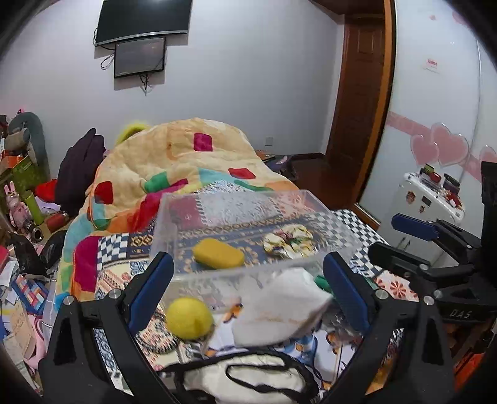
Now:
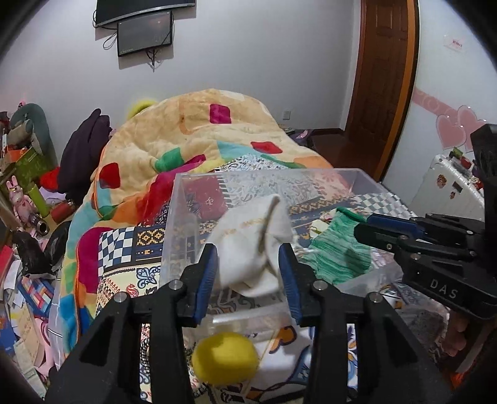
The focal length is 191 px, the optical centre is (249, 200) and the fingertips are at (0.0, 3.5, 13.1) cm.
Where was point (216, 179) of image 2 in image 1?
[194, 199]
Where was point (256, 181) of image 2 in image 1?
[225, 201]
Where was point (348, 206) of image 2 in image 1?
[301, 221]
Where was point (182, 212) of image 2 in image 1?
[166, 224]
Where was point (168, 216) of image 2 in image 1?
[155, 227]
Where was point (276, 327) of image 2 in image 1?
[230, 304]
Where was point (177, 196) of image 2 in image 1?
[163, 212]
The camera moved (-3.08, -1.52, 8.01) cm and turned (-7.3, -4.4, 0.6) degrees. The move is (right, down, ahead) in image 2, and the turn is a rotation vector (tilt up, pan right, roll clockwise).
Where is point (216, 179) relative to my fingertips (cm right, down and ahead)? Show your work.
In image 1: (194, 199)
Lens distortion: small
Without the rotation = (194, 199) rotated by (7.3, 4.4, -0.6) degrees = (209, 175)
Disparity in x = 209 - 216 = -7 px, too small to triangulate
Estimated depth ~ 21.8 cm
Right of the camera = (x - centre x) * depth / focal length = (216 - 249) * 21.8 / 191 = -3.8 cm
Down from the camera = (y - centre y) * depth / focal length = (179 - 200) * 21.8 / 191 = -2.4 cm
From the fingertips = (right, down, depth) - fingertips = (-3.8, -2.4, 21.8) - (0.0, 3.5, 13.1) = (-3.8, -5.9, 8.7) cm
Between the fingers? no
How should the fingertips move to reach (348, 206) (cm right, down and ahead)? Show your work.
In image 1: (301, 221)
Lens distortion: too large to triangulate
Estimated depth ~ 28.1 cm
Right of the camera ~ 16.0 cm
Down from the camera ~ 0.9 cm
From the fingertips = (right, down, depth) - fingertips = (16.0, 0.9, 28.1) - (0.0, 3.5, 13.1) = (16.0, -2.6, 15.0) cm
Between the fingers? no
